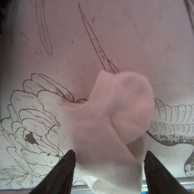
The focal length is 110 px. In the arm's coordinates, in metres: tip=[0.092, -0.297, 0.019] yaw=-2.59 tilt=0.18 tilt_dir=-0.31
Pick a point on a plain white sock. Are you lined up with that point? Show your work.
Plain white sock: at (111, 113)
Where the gripper would land: (110, 156)
Error right in the image ≈ 0.002 m
Error up in the image ≈ 0.041 m
Image right, in the arm's axes = (cos(yaw), sin(yaw)) = (cos(-2.59), sin(-2.59)) = (-0.852, -0.524)
Image up, in the arm's axes = (-sin(yaw), cos(yaw)) = (0.524, -0.852)
Move = error right * image right + error up * image up = 0.002 * (-0.852, -0.524) + 0.041 * (0.524, -0.852) = (0.020, -0.036) m
Target = tip + move = (0.092, -0.297) + (0.020, -0.036) = (0.112, -0.333) m
Distance to move = sqrt(0.020^2 + (-0.036)^2) = 0.041 m
Lined up (within 0.02 m)? 0.041 >= 0.02, so no
